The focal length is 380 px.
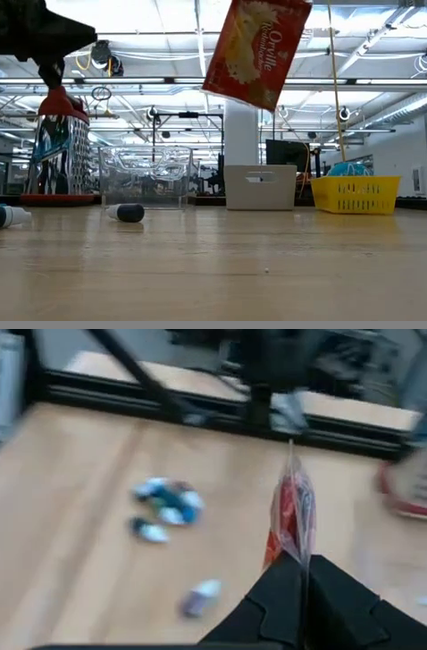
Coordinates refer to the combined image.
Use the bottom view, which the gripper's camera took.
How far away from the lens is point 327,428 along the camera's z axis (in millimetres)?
668

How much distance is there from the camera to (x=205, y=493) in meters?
0.551

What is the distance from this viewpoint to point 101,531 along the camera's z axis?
0.490 metres

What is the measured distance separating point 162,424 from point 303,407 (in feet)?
0.856

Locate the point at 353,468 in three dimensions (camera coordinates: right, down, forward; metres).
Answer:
(0.233, -0.036, 0.618)

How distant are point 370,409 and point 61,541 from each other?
1.984ft

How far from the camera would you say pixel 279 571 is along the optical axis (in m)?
0.089

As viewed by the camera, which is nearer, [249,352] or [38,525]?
[249,352]

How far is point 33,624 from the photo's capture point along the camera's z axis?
40.0 cm

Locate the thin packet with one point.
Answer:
(287, 516)

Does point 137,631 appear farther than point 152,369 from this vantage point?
No

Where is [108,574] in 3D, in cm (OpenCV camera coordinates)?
(-11.7, 9.6, 44.6)

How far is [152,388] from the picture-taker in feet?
2.070

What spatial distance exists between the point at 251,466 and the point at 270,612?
53.8cm

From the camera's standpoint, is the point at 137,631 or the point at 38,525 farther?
the point at 38,525

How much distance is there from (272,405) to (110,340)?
27.3cm

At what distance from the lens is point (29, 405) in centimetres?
66.2

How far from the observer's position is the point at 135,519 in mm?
494
